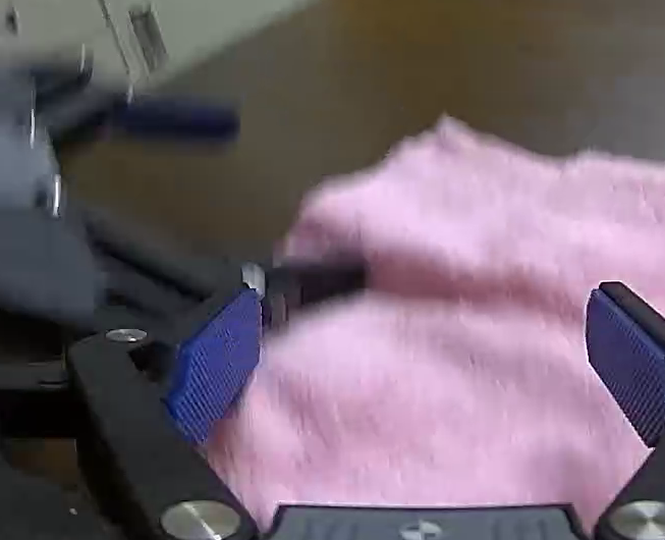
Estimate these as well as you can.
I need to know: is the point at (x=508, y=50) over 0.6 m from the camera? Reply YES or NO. NO
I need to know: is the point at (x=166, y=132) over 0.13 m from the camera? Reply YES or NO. YES
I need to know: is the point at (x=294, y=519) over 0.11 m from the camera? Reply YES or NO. NO
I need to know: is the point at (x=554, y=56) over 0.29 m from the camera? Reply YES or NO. YES
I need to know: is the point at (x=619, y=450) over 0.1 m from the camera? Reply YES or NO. YES
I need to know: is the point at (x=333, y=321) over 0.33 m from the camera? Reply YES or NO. NO
